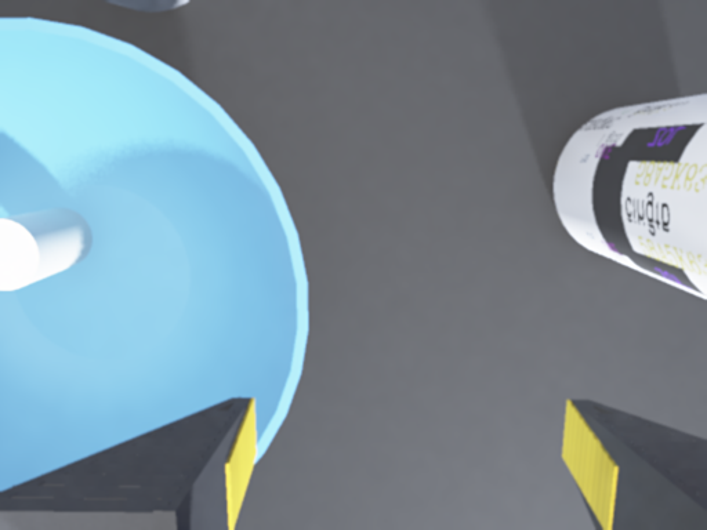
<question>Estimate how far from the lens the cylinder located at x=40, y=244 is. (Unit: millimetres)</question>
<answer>193 millimetres</answer>
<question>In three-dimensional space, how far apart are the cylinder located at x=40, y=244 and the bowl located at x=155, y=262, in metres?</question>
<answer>0.045 metres</answer>
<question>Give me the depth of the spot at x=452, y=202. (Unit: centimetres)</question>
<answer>23.1 centimetres</answer>
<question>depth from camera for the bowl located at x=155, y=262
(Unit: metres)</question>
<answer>0.231 metres</answer>
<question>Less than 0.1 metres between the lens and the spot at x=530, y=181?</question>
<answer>no</answer>
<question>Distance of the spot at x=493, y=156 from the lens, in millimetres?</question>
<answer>228 millimetres</answer>
